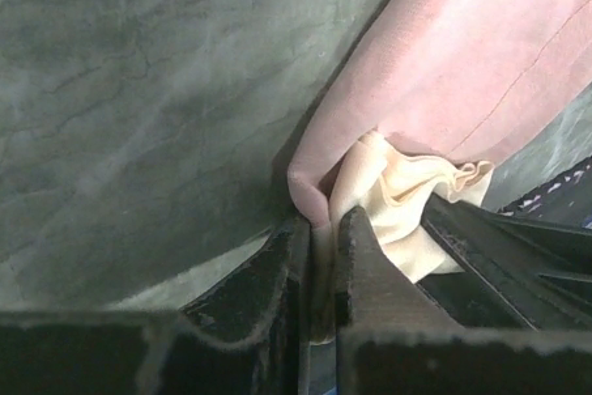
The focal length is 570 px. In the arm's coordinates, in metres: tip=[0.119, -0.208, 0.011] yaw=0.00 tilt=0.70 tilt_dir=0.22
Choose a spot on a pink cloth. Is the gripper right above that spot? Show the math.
Pink cloth: pixel (507, 20)
Going straight down, the gripper lands at: (316, 199)
Offset right in the image ≈ 0.057 m
Offset up in the image ≈ 0.039 m
Image right, in the arm's axes = (cos(yaw), sin(yaw)) = (cos(0.00), sin(0.00)) = (1.000, 0.000)
Image up, in the arm's axes = (-sin(yaw), cos(yaw)) = (0.000, 1.000)
Move = offset right × image right + offset up × image up = 0.057 × (1.000, 0.000) + 0.039 × (0.000, 1.000) = (0.057, 0.039) m
New position = tip + move = (0.119, -0.208) + (0.057, 0.039) = (0.176, -0.169) m
Length of the move = √(0.057² + 0.039²) = 0.069 m
Lined up (within 0.02 m)? 0.069 ≥ 0.02, so no
